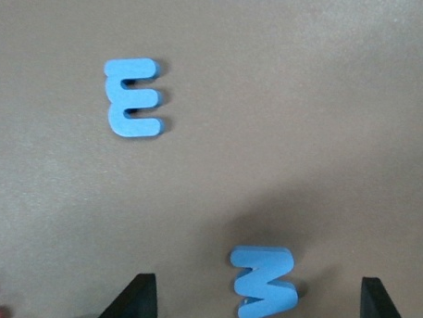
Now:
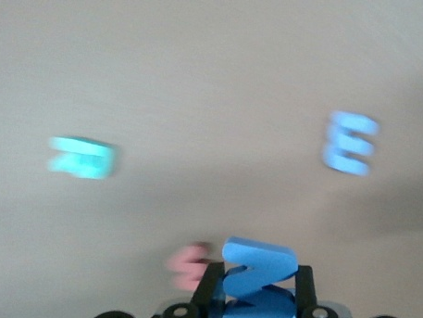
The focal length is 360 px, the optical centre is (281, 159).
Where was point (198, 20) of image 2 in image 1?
out of view
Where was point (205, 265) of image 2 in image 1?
out of view
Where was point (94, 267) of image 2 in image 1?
out of view
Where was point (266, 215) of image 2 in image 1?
[61, 226]
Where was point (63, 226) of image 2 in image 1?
out of view
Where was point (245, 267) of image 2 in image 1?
moved
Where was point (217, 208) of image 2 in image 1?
out of view
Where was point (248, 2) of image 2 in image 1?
out of view
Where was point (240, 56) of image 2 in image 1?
out of view
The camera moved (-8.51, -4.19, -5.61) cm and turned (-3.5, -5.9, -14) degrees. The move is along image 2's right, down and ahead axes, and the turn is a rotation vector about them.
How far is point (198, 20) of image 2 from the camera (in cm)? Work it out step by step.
In image 1: out of view, so can't triangulate
Estimated depth: about 23.0 cm
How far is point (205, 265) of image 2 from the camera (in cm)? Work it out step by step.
In image 1: out of view, so can't triangulate
Estimated depth: about 25.2 cm
